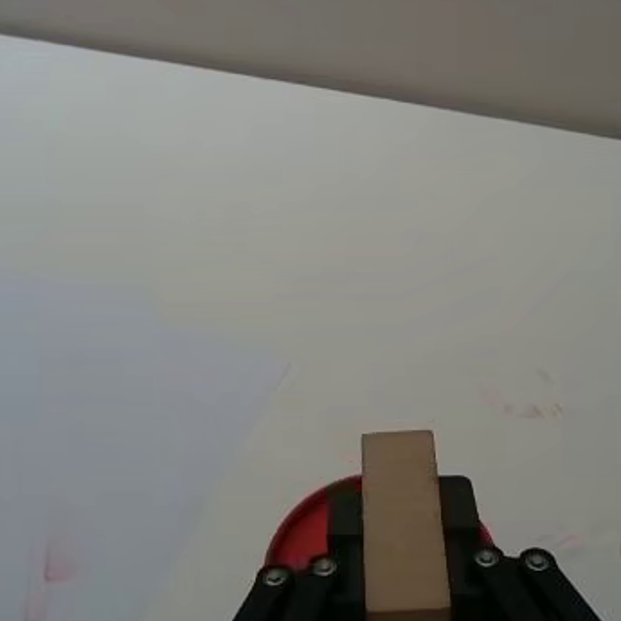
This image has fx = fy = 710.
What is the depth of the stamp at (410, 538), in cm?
14.4
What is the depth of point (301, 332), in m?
0.267
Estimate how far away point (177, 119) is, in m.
0.357
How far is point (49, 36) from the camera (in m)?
0.422
